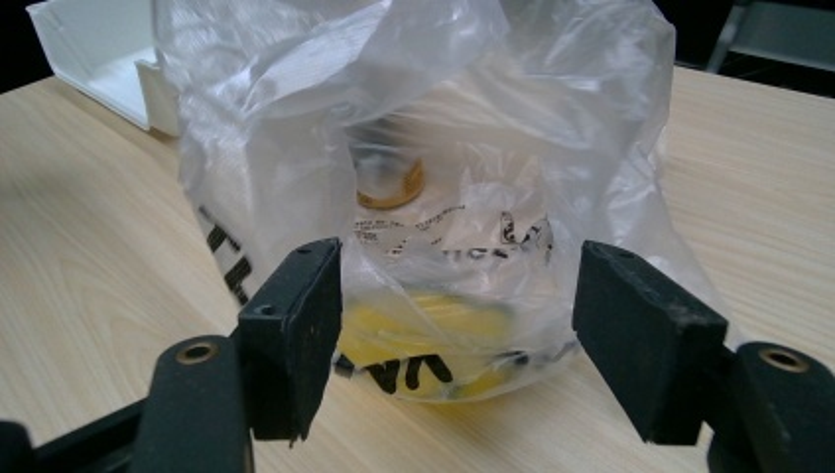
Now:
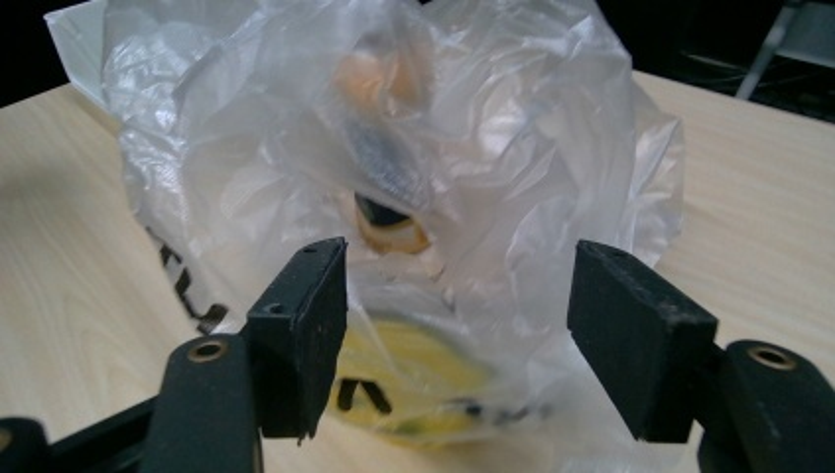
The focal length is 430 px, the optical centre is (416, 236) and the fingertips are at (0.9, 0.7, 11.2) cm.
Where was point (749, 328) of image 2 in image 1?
[732, 258]
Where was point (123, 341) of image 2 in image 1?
[124, 296]
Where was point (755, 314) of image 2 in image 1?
[737, 246]
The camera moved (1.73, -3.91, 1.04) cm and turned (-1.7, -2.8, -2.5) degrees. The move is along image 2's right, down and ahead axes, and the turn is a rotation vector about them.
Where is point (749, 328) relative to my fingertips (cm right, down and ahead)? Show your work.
Match in image 1: (732, 258)
Lens distortion: small
Without the rotation = (732, 258) rotated by (1.7, 2.8, 2.5) degrees = (764, 261)
Parallax in y = 261 - 328 = -67 px
Pixels from centre = 261 - 236 = 25 px
Depth = (focal length · move down - pixels from centre · move ahead) / parallax = (430 · (-3.91) - 25 · 1.04) / (-67) = (-1681.3 - 26) / (-67) = -1707.3 / (-67) = 25.5 cm
Right of the camera ≈ 20.0 cm
Down from the camera ≈ 5.5 cm
Offset = (right, down, depth) - fingertips = (20.0, 5.5, 25.5) - (0.9, 0.7, 11.2) = (19.1, 4.8, 14.3) cm
Would closing now pinch that exact spot? no
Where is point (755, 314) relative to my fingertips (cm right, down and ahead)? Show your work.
Match in image 1: (737, 246)
Lens distortion: small
Without the rotation = (737, 246) rotated by (1.7, 2.8, 2.5) degrees = (770, 248)
Parallax in y = 248 - 314 = -66 px
Pixels from centre = 248 - 236 = 12 px
Depth = (focal length · move down - pixels from centre · move ahead) / parallax = (430 · (-3.91) - 12 · 1.04) / (-66) = (-1681.3 - 12.48) / (-66) = -1693.78 / (-66) = 25.7 cm
Right of the camera ≈ 20.5 cm
Down from the camera ≈ 4.7 cm
Offset = (right, down, depth) - fingertips = (20.5, 4.7, 25.7) - (0.9, 0.7, 11.2) = (19.6, 4.0, 14.5) cm
Would closing now pinch that exact spot? no
